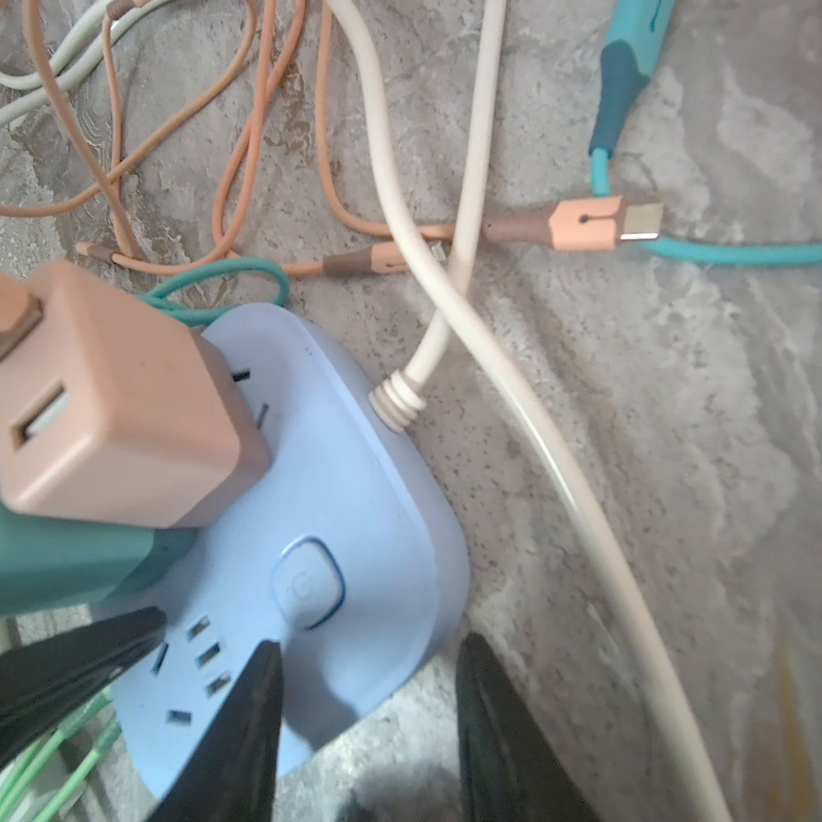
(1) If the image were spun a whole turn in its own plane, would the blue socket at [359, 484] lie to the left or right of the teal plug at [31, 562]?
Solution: right
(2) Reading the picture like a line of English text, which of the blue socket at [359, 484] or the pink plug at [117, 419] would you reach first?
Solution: the pink plug
